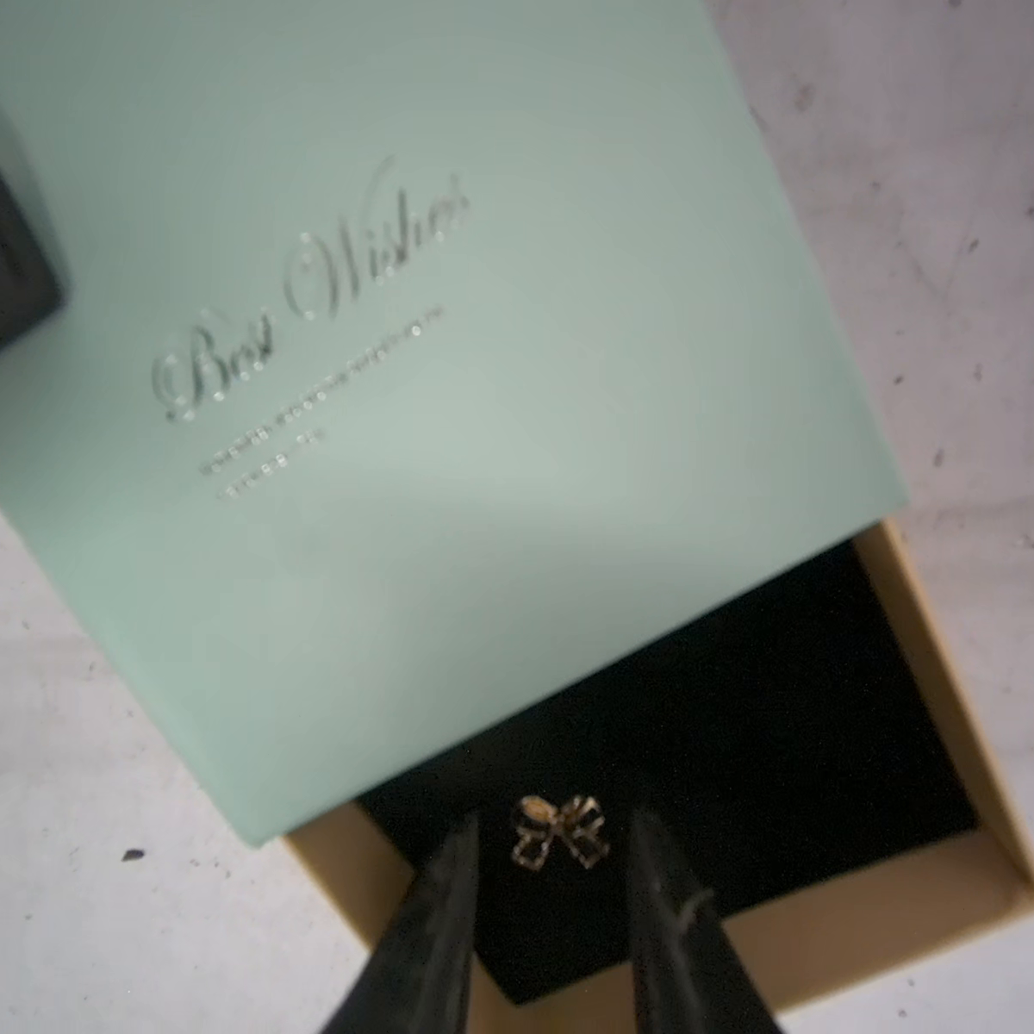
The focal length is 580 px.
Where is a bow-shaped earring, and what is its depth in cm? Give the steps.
Location: (575, 820)
Edge pixels: (520, 834), (598, 834)
Size in pixels = 598 - 520 = 78 px
Physical size ≈ 1.5 cm
Distance from the camera = focal length × physical size / size in pixels = 580 × 1.5 / 78 = 11.2 cm
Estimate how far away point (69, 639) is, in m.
0.11
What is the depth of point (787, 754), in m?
0.10
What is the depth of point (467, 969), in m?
0.08
